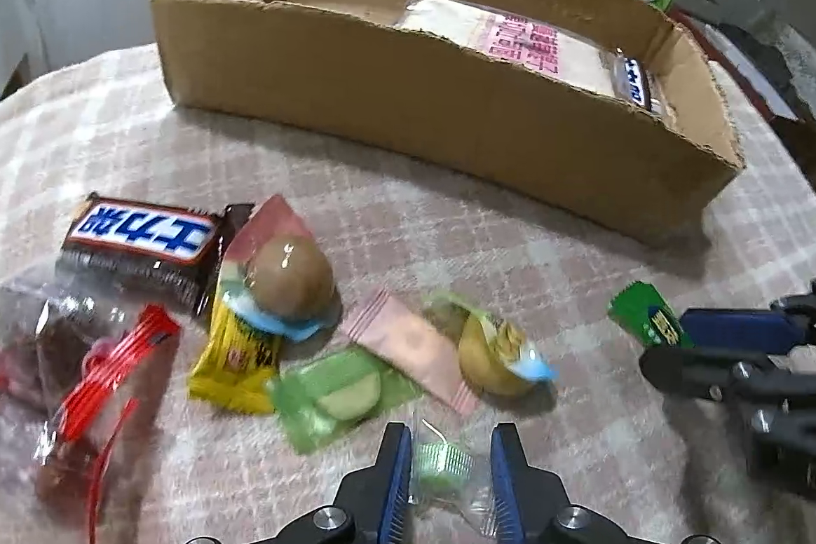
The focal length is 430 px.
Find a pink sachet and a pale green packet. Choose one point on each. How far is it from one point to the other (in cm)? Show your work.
Pink sachet: pixel (379, 325), depth ≈ 13.4 cm
Pale green packet: pixel (344, 389), depth ≈ 12.5 cm
Gap across the image ≈ 2.1 cm
Depth gap = 13.4 - 12.5 = 0.9 cm
Distance = √(gap across the image² + depth gap²) = √(2.1² + 0.9²) = 2.3 cm
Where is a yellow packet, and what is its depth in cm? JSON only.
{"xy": [235, 366], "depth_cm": 11.2}
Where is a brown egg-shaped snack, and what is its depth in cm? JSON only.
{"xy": [289, 278], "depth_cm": 11.9}
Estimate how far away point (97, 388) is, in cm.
8.6
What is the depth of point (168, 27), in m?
0.110
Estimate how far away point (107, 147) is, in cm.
13.7
